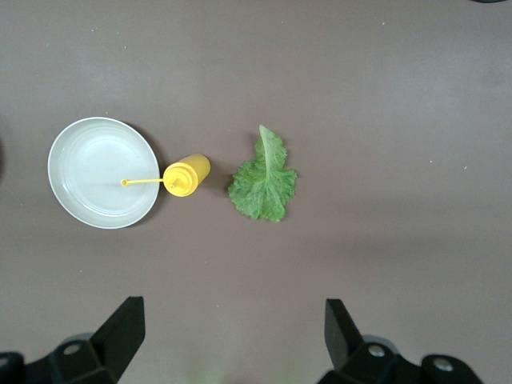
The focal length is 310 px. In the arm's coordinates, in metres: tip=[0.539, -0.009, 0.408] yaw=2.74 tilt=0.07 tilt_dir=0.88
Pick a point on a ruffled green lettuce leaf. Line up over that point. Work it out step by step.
Ruffled green lettuce leaf: pixel (263, 180)
Spot straight below the gripper: (253, 186)
Offset right in the picture ≈ 0.017 m
Offset up in the picture ≈ 0.011 m
Picture right, in the arm's axes = (cos(yaw), sin(yaw)) = (cos(2.74), sin(2.74)) = (-0.920, 0.391)
Picture up, in the arm's axes = (-sin(yaw), cos(yaw)) = (-0.391, -0.920)
Move = offset right × picture right + offset up × picture up = 0.017 × (-0.920, 0.391) + 0.011 × (-0.391, -0.920) = (-0.020, -0.003) m
Target = tip + move = (0.539, -0.009) + (-0.020, -0.003) = (0.519, -0.012) m
Length of the move = √((-0.020)² + (-0.003)²) = 0.02022 m
Lined up before the move (within 0.02 m)? 0.02022 ≥ 0.02, so no
